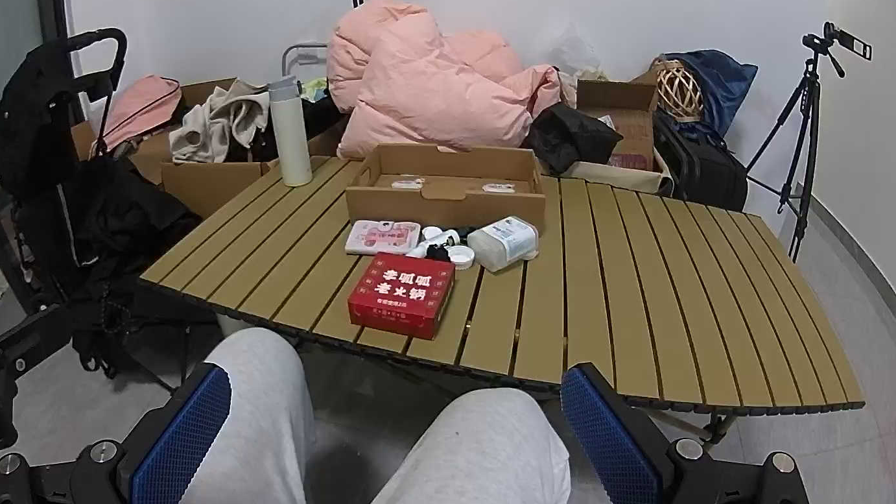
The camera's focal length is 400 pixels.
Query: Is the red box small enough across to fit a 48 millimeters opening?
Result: no
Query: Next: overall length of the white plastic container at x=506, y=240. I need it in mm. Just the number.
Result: 92
